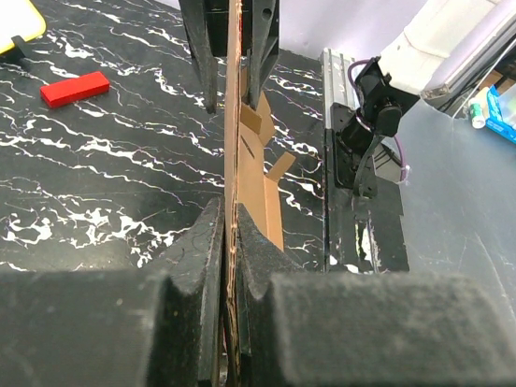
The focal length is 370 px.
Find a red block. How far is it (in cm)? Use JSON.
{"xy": [72, 90], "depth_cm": 48.5}
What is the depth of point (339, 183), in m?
0.55
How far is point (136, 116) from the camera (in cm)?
51.0
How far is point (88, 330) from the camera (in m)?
0.03
